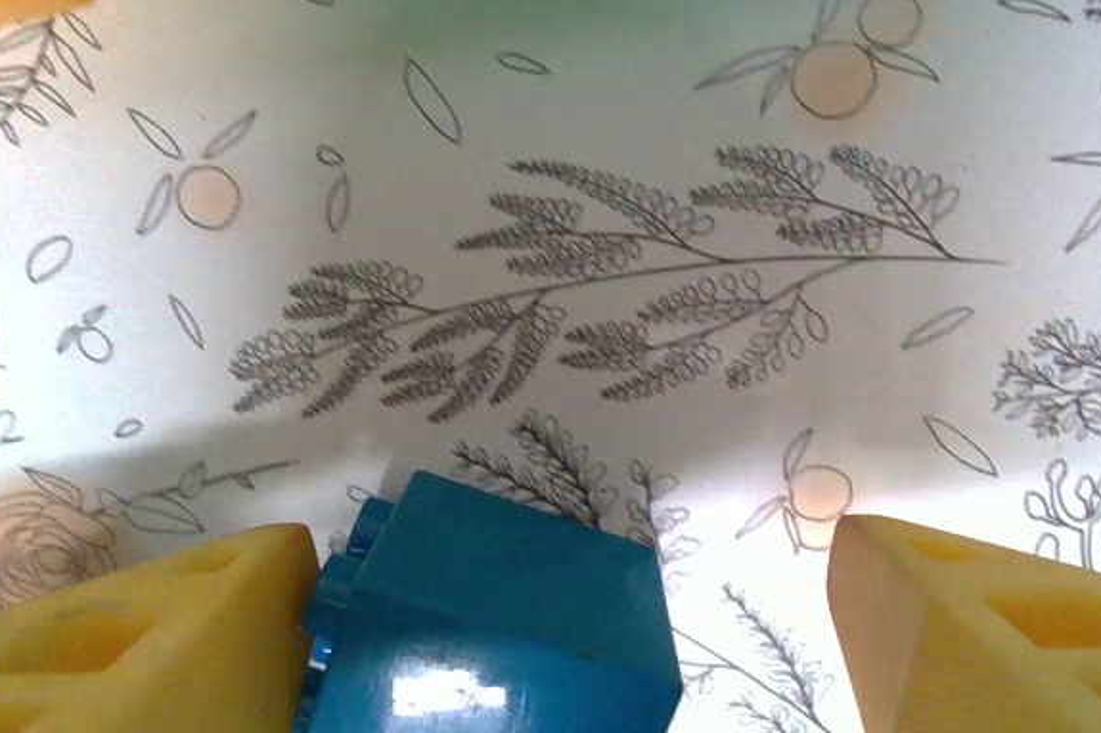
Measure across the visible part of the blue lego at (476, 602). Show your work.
Actual size ≈ 4.4 cm
Opposite edges: (313, 602), (665, 602)
Size in the image = 665 − 313 = 352 px
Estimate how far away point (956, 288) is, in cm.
10.7
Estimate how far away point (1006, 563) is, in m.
0.07
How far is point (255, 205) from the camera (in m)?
0.11
